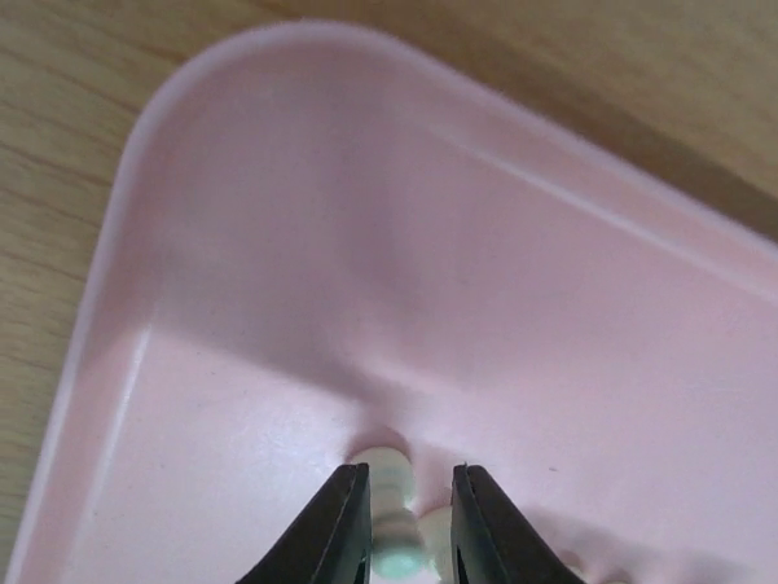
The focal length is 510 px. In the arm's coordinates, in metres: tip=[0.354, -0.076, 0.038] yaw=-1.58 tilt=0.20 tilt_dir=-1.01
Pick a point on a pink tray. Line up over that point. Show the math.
Pink tray: pixel (355, 251)
Spot straight below the gripper: (396, 431)
Offset right in the image ~ -0.008 m
Offset up in the image ~ 0.042 m
Image right, in the arm's axes = (cos(yaw), sin(yaw)) = (cos(-1.58), sin(-1.58)) = (-0.009, -1.000)
Image up, in the arm's axes = (-sin(yaw), cos(yaw)) = (1.000, -0.009)
Move = offset right * image right + offset up * image up = -0.008 * (-0.009, -1.000) + 0.042 * (1.000, -0.009) = (0.042, 0.008) m
New position = tip + move = (0.354, -0.076) + (0.042, 0.008) = (0.396, -0.068) m
Length of the move = sqrt(0.042**2 + 0.008**2) = 0.043 m
Lined up to begin with (within 0.02 m)? 0.043 >= 0.02, so no
